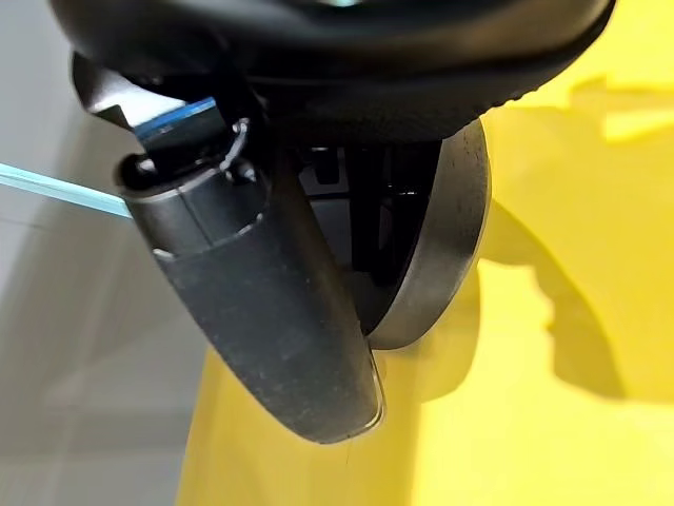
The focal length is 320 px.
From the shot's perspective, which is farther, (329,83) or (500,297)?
(500,297)

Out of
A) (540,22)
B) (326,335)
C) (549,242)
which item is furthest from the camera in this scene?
(549,242)

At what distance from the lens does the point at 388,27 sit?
39 mm

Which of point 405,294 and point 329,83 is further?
point 405,294

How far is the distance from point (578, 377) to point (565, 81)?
0.152m

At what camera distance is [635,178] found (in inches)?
5.35

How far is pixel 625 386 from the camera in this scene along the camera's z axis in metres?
0.124

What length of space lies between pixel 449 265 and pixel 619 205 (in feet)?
0.306

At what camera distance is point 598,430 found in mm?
127

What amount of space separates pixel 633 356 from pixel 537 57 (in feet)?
0.450

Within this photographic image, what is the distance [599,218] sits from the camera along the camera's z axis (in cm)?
14.3

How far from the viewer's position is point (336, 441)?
0.280ft

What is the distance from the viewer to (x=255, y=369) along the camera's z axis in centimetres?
6.4

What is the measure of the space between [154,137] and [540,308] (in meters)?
0.172

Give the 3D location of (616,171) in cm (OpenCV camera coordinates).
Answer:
(12.7, -4.1, 14.2)

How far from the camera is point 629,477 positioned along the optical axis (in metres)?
0.116

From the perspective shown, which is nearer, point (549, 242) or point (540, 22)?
point (540, 22)

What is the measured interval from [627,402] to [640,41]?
162 mm

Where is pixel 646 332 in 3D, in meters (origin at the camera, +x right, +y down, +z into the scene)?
(0.122, 0.028, 0.123)

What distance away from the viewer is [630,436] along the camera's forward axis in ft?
0.391

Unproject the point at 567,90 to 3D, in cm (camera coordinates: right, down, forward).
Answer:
(12.3, -9.2, 16.7)

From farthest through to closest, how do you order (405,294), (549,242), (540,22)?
(549,242) → (405,294) → (540,22)

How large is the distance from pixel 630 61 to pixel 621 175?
5.7cm
